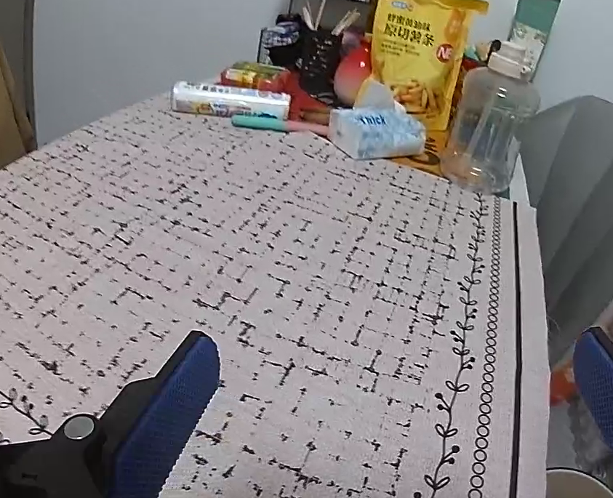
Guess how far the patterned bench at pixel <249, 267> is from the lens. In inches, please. 17.0 in
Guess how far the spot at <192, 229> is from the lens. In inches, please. 18.5 in
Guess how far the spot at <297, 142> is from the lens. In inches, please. 26.8 in
